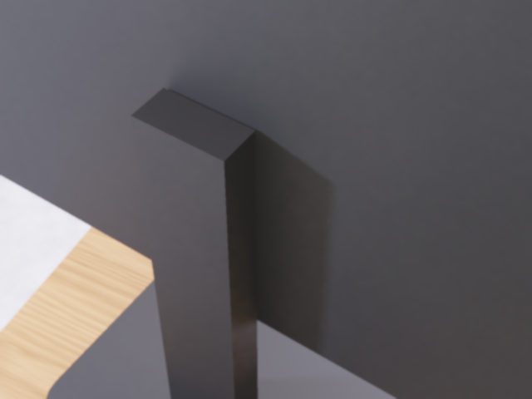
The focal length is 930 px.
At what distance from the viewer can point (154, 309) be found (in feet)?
2.290

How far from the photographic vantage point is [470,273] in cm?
41.3

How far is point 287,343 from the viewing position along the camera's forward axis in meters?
0.677

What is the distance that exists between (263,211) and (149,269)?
11.04 inches

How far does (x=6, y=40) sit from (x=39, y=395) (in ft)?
0.880

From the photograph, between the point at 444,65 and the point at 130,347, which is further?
the point at 130,347

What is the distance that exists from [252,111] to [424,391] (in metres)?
0.180

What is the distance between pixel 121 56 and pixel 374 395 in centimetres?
31.4

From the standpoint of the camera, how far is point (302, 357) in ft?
2.196

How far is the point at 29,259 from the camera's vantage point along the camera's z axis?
6.073 feet

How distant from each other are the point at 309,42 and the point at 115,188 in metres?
0.208

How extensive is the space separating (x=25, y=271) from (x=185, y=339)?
134.1 centimetres

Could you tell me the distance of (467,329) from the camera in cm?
43.9

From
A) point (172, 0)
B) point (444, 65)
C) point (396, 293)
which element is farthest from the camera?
point (396, 293)

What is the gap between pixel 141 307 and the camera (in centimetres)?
69.9

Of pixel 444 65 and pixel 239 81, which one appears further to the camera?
pixel 239 81

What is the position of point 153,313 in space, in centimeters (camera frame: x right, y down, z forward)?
(-8.4, 8.6, 69.5)

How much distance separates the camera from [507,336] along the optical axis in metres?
0.425

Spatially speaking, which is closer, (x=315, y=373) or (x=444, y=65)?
(x=444, y=65)

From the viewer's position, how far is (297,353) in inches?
26.43

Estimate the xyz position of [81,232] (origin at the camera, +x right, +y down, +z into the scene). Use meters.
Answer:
(-0.378, 0.067, 1.901)

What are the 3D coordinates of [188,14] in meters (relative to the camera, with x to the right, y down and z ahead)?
(-0.035, -0.083, 0.415)

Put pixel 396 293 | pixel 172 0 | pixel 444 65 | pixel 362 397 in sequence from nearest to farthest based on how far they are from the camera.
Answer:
pixel 444 65
pixel 172 0
pixel 396 293
pixel 362 397
